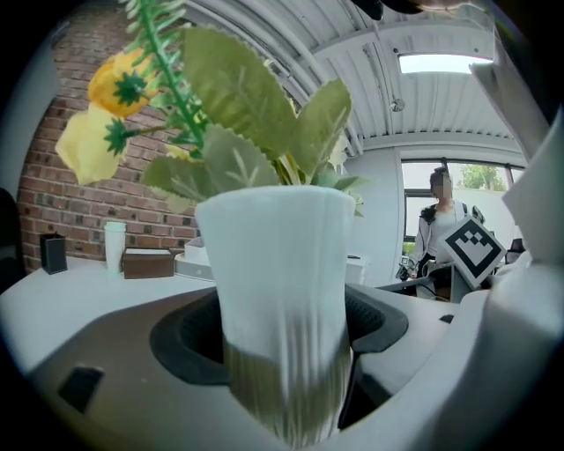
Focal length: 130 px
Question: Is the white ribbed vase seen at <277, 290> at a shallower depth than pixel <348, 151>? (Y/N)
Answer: Y

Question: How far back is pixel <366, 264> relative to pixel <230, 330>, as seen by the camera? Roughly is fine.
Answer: Roughly 1.2 meters

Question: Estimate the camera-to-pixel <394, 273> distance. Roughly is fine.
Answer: Roughly 1.8 meters

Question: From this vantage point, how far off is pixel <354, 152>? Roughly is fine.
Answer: Roughly 2.3 meters

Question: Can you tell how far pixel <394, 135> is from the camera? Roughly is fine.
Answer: Roughly 1.8 meters

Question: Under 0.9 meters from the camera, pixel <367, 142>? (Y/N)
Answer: N

